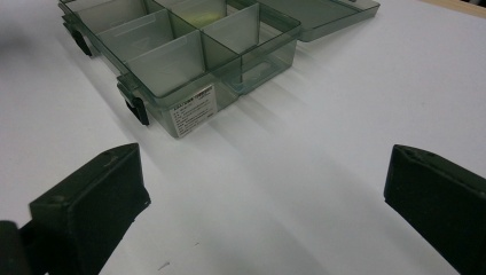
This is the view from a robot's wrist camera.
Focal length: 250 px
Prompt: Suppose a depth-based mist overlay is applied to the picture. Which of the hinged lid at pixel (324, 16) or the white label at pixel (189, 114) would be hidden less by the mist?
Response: The white label

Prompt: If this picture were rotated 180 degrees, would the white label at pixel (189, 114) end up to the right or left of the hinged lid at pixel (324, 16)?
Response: Right

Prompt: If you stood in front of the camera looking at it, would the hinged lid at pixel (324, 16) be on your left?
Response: Yes

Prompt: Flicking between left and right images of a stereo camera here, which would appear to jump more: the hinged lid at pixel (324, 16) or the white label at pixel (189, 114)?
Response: The white label

